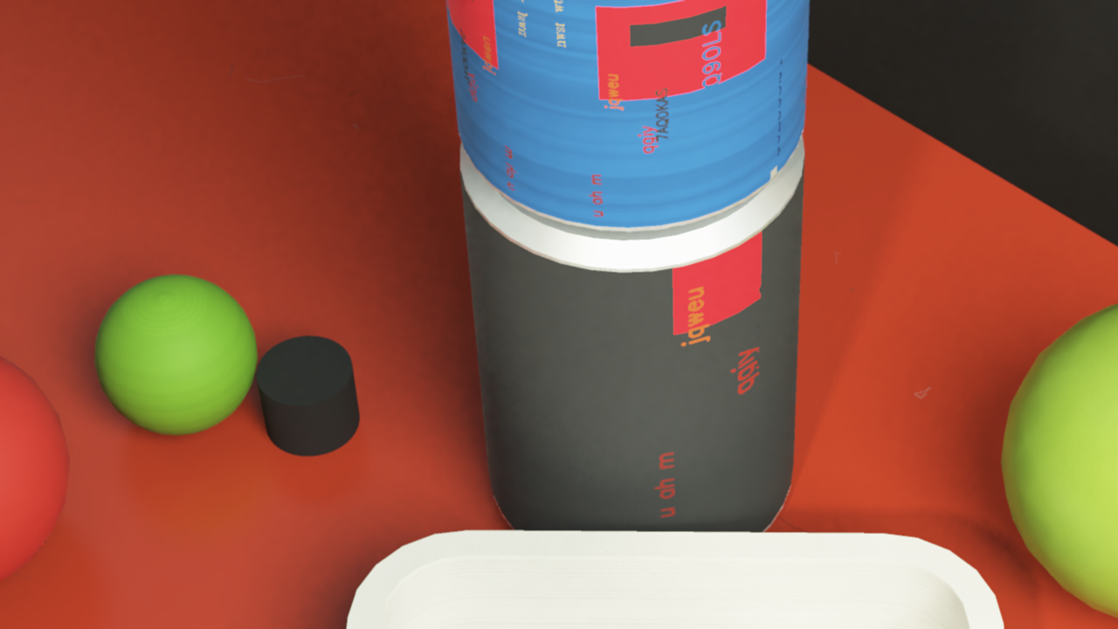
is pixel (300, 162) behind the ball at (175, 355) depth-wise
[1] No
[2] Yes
2
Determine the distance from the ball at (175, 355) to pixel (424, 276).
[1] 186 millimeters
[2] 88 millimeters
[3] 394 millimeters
2
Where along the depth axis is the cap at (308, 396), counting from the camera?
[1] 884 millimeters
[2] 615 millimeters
2
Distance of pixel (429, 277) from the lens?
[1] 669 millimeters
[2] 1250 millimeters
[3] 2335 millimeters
1
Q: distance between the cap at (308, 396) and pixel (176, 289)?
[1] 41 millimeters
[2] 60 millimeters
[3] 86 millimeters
1
